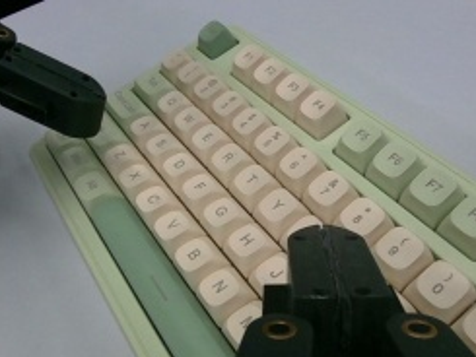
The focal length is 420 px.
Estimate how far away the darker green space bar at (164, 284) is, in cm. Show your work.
Actual size ~ 1.7 cm
Endpoints: (139, 300), (179, 275)
Apparent size = sqrt((179 - 139)**2 + (300 - 275)**2) = 47 px
Depth = focal length * actual size / apparent size = 420 * 1.7 / 47 = 15.2 cm
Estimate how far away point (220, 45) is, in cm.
23.7
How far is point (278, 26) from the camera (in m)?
0.301
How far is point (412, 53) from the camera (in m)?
0.258
